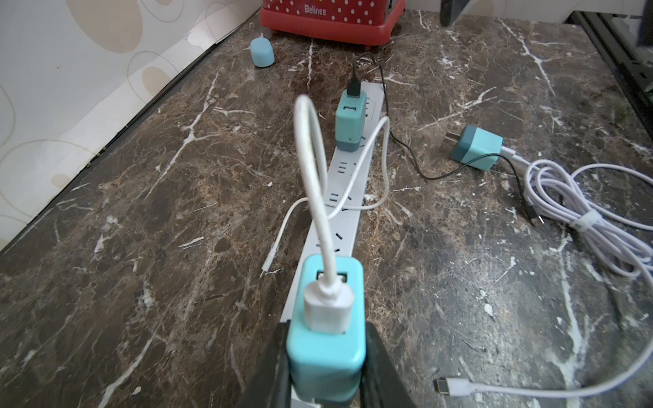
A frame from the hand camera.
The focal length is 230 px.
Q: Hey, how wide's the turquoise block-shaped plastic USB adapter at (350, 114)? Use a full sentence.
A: A gripper closing on the turquoise block-shaped plastic USB adapter at (350, 114) needs an opening of about 0.030 meters.
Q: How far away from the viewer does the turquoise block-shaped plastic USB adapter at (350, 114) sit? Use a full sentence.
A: The z-distance from the camera to the turquoise block-shaped plastic USB adapter at (350, 114) is 0.225 meters.
